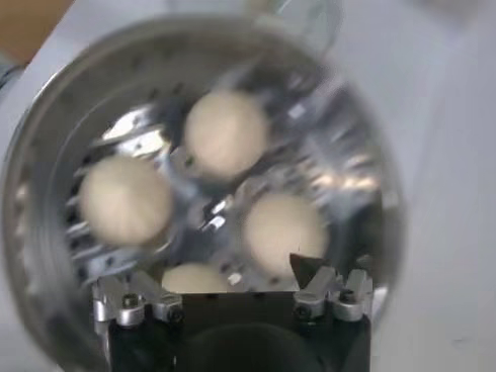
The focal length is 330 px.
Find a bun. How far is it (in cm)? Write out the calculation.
Location: (228, 131)
Opposite edges: (202, 97), (249, 167)
Size in the image = sqrt((249 - 202)^2 + (167 - 97)^2) = 84 px
Real size ≈ 7.1 cm
Depth = focal length * real size / size in the image = 330 * 7.1 / 84 = 27.9 cm
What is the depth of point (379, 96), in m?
0.562
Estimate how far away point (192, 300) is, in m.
0.162
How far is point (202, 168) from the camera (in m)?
0.288
